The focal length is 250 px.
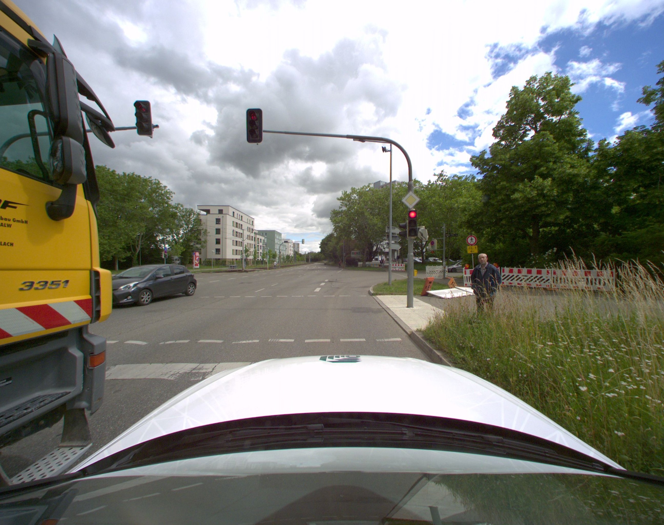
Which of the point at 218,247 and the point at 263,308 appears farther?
the point at 218,247

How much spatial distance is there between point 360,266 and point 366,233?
633 centimetres

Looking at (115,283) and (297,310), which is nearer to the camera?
(115,283)

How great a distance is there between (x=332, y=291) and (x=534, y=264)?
39.0ft

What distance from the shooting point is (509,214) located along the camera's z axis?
16870mm

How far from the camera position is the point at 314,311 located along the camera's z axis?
7.65 metres

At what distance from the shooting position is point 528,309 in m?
3.88

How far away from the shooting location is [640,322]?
124 inches

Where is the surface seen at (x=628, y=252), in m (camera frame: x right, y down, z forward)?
(14.42, -0.42, 12.27)

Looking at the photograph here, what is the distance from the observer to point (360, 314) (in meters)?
7.33

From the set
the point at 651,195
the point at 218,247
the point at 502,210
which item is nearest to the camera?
the point at 651,195

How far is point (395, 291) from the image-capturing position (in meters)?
11.2

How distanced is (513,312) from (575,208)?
13.8 meters

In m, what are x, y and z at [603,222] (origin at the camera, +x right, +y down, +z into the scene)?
(13.39, -1.88, 12.44)

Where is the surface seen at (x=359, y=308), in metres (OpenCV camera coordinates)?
(0.75, 1.52, 8.16)

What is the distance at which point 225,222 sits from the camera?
71.5 metres

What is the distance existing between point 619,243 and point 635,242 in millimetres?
1003

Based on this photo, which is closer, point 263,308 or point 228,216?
point 263,308

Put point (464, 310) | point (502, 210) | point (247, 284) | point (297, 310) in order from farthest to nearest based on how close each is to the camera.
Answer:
1. point (247, 284)
2. point (502, 210)
3. point (297, 310)
4. point (464, 310)

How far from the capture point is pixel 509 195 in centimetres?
1406

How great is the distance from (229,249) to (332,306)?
72.4 metres

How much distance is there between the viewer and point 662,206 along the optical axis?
1139 cm

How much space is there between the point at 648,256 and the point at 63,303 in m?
17.0
